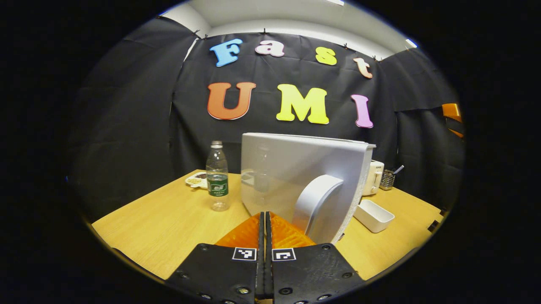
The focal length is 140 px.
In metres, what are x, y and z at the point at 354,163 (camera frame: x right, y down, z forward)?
(0.076, 0.010, 0.101)

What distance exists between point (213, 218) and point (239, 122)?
0.618m

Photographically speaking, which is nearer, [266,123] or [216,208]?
[216,208]

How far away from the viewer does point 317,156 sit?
13.7 cm

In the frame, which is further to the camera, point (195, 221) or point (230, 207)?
point (230, 207)

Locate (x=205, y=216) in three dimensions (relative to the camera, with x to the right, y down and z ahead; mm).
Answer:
(-169, 189, 296)

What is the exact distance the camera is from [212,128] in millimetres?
745

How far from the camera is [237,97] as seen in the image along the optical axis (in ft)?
2.482

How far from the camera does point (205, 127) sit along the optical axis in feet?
2.417

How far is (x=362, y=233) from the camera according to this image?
22.0 centimetres

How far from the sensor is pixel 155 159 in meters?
0.592

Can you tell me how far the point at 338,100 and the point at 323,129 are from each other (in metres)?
0.275

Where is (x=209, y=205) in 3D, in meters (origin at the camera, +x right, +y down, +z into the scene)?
(-0.181, 0.180, 0.355)

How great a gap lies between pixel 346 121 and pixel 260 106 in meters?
0.575

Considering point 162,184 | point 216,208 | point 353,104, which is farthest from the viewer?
point 353,104

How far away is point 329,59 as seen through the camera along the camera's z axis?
74.5 centimetres

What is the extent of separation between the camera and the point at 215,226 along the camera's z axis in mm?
264

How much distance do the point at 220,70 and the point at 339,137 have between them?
0.954m

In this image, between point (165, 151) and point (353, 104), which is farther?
point (353, 104)

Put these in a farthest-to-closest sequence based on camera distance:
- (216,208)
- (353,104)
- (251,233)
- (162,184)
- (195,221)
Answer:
(353,104) → (162,184) → (216,208) → (195,221) → (251,233)

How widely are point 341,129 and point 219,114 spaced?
78.3 cm

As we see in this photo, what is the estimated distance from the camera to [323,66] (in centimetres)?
75.4

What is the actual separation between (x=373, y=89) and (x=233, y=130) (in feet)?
3.832
